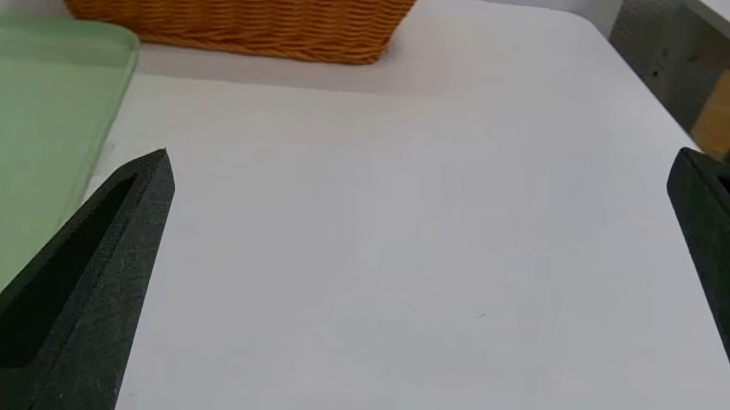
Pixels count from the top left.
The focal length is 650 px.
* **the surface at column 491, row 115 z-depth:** 18.1 inches
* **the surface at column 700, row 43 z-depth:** 35.6 inches
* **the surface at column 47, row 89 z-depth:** 15.8 inches
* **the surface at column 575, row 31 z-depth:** 24.1 inches
